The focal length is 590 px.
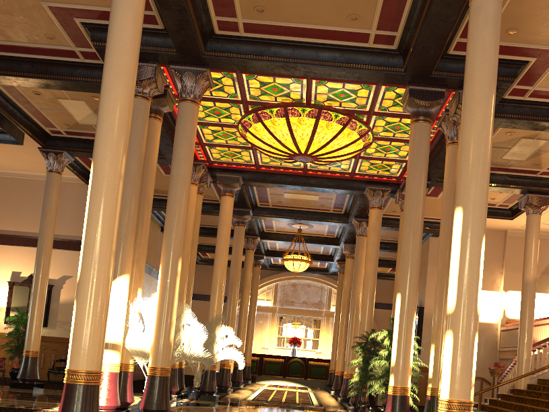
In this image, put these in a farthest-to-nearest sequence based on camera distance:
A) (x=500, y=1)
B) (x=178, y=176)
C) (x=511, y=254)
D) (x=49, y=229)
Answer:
1. (x=511, y=254)
2. (x=49, y=229)
3. (x=178, y=176)
4. (x=500, y=1)

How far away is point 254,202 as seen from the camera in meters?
19.3

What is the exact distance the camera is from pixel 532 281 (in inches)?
566

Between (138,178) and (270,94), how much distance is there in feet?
10.4

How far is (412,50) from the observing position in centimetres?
924

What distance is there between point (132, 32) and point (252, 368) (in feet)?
74.5

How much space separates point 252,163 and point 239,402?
6.21 meters

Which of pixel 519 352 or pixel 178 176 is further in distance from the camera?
pixel 519 352

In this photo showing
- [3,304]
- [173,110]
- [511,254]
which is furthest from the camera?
[511,254]

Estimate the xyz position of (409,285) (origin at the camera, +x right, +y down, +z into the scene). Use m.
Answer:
(2.22, 1.28, 9.40)

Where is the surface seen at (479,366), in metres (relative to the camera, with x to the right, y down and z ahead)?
(7.13, 5.45, 19.23)

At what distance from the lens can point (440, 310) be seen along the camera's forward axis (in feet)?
33.2

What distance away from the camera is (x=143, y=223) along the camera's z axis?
35.2 feet

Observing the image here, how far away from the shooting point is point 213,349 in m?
14.4

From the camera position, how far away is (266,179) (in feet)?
53.4

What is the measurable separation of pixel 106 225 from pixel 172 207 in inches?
140

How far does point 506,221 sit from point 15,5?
15304 mm

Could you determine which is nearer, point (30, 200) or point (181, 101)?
point (181, 101)

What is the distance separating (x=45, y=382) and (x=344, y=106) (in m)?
11.4

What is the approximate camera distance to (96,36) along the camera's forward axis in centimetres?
1015

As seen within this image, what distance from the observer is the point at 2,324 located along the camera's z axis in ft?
58.8

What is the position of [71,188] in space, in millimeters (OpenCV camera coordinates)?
(-6265, -467, 18922)

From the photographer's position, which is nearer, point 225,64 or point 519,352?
point 225,64
